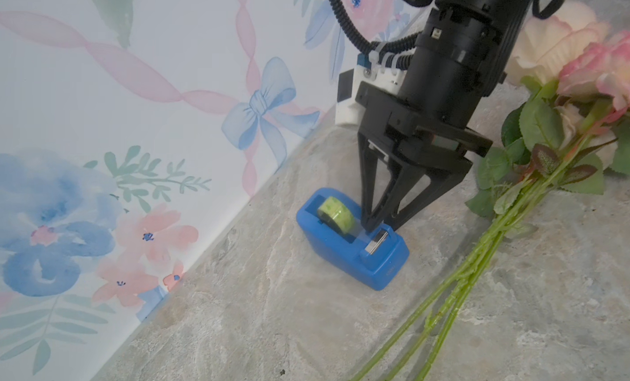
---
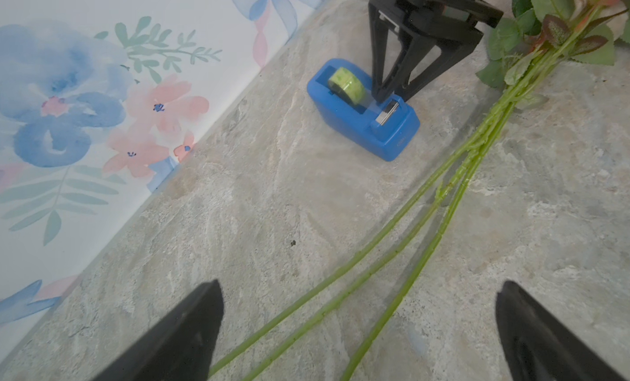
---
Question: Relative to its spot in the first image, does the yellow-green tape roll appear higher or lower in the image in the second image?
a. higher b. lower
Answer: a. higher

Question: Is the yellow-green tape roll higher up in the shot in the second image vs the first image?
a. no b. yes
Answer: b. yes

